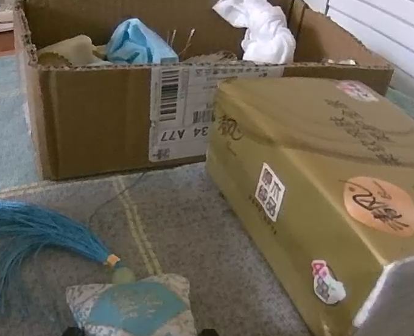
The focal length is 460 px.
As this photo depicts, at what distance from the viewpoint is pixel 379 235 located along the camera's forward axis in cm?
14.1

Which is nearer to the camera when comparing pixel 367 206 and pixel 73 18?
pixel 367 206

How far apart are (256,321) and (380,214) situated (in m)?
0.068

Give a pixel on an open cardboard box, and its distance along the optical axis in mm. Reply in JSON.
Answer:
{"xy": [99, 128], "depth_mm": 226}

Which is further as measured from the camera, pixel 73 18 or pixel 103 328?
pixel 73 18

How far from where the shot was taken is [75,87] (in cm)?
20.6

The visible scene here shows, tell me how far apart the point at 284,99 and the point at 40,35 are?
193mm

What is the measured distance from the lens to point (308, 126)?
0.194 metres

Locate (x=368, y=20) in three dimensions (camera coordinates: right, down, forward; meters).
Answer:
(0.187, -0.171, 0.479)

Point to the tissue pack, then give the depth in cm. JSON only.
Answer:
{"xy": [361, 213], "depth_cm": 14.9}

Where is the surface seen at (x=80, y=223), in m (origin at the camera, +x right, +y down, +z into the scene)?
(-0.060, 0.026, 0.209)

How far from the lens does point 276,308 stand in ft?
0.602

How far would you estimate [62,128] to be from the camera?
21.8 cm

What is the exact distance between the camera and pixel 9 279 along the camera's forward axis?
0.585 ft

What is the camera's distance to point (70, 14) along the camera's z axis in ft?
1.015

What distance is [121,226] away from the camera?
21.5cm

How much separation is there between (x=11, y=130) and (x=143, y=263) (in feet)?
0.472

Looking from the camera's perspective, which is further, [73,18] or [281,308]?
[73,18]

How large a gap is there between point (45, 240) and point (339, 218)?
0.130 m
